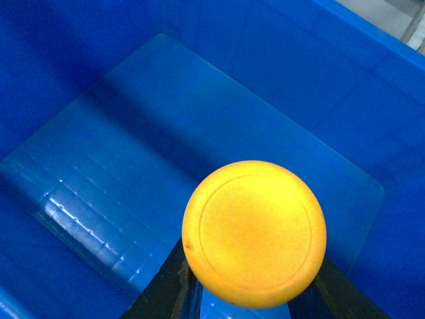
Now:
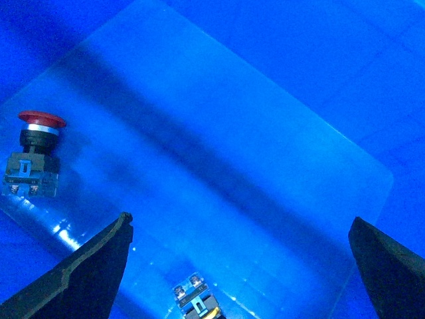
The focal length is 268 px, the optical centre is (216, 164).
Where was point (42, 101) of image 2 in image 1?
[71, 125]
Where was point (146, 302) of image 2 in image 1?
hidden
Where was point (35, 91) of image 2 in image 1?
[66, 117]
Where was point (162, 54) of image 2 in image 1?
[174, 84]
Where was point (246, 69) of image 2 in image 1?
[247, 95]
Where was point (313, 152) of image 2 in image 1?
[309, 167]
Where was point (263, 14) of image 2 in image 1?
[261, 50]
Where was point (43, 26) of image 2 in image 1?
[77, 64]
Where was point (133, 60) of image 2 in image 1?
[149, 89]
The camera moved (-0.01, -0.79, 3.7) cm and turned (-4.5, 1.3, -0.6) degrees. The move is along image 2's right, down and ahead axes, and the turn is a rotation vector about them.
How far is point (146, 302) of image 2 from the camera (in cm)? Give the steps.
Match in image 1: hidden, so can't triangulate
Depth by eye ≈ 24.5 cm
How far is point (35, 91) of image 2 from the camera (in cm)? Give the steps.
Match in image 1: (66, 117)
Lens distortion: small
Without the rotation = (66, 117) rotated by (4.5, -1.3, 0.6) degrees = (56, 93)
Disparity in x = 56 − 35 = 21 px
Pixels from centre = 56 − 216 = -160 px
Depth = (focal length × move right − pixels from centre × move ahead) ÷ disparity = (268 × (-0.01) − (-160) × 3.7) ÷ 21 = (-2.68 − (-592)) ÷ 21 = 589.32 ÷ 21 = 28.1 cm
